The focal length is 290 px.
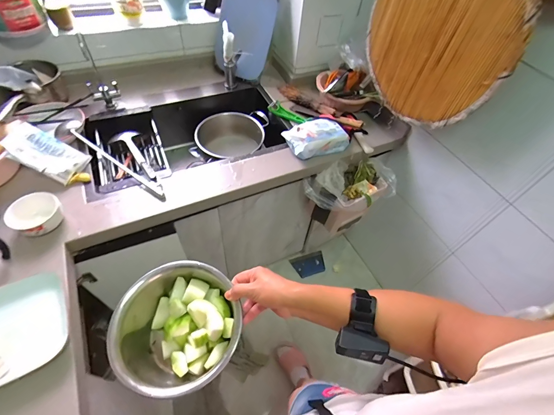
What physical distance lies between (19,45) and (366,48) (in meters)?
1.126

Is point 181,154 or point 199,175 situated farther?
point 181,154

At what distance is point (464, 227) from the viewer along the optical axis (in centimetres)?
119.6

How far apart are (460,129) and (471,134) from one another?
5.0cm

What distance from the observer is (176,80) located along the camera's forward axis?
129.5 cm

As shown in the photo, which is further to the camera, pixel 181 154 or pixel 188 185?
pixel 181 154

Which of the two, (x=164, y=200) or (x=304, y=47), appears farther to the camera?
(x=304, y=47)

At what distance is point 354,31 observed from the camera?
3.672ft

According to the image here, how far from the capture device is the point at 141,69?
1.222 metres

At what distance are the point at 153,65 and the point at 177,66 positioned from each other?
0.097 metres

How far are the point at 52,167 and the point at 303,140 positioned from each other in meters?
0.683

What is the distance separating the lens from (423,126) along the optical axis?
34.53 inches

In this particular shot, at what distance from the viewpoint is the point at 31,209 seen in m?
0.726

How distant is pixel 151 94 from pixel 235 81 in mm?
444

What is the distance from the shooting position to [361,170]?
1.038 m

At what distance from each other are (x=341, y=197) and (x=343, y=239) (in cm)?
73.8

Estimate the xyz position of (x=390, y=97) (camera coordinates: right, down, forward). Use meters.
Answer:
(0.379, -0.366, 0.940)

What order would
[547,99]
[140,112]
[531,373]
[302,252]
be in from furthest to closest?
[302,252], [140,112], [547,99], [531,373]

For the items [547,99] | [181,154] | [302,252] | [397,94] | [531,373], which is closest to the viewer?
[531,373]

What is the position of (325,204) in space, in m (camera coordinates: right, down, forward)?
(0.164, -0.012, 0.968)

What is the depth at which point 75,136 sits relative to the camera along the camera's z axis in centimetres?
87.0

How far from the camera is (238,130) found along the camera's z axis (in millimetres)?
1172

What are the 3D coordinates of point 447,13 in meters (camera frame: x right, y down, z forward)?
(0.424, -0.483, 0.695)
